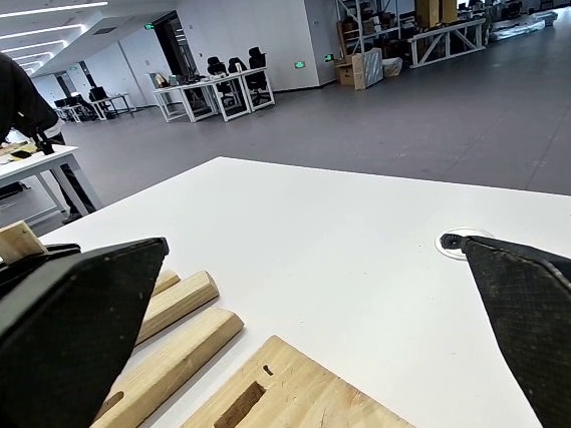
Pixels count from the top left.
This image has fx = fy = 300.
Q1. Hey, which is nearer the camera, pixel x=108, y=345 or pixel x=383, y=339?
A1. pixel x=108, y=345

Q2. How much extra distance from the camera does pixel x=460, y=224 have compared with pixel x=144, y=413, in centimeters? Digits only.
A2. 9.8

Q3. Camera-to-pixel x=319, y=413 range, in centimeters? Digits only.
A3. 17.1

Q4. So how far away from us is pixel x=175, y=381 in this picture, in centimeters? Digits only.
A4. 24.2

